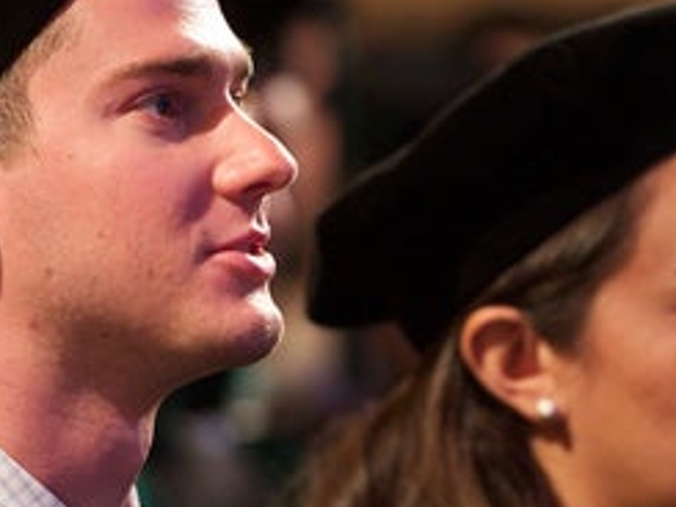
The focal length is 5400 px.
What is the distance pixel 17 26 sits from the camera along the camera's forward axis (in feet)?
13.7

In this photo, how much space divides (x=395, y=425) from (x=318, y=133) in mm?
4908

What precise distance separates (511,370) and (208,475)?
3.72m

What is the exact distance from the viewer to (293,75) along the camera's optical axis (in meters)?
9.97

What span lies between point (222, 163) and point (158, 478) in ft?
15.2

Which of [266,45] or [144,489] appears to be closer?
[144,489]

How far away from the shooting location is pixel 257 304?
13.7 ft

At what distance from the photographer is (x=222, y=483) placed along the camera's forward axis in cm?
907

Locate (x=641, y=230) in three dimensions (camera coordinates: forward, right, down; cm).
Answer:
(530, 30, -2)

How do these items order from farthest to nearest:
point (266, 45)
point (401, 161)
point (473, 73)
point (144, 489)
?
point (473, 73) > point (266, 45) > point (144, 489) > point (401, 161)

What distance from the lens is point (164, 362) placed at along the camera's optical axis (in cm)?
417

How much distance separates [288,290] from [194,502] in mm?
3912

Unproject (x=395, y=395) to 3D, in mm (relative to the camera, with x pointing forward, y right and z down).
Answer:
(5562, 60, 146)

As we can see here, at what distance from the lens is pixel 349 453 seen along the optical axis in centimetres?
560

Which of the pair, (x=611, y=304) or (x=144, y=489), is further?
(x=144, y=489)

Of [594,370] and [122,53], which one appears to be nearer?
[122,53]

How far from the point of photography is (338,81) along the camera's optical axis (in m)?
11.3

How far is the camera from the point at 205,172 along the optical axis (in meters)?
4.18

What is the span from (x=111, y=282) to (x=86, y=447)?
14 cm

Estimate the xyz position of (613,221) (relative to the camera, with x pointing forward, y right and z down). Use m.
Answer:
(5.31, 0.27, -0.03)

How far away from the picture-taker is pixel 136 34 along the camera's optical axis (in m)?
4.20

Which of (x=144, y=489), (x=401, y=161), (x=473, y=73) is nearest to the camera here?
(x=401, y=161)

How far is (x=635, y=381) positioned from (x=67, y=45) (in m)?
1.22
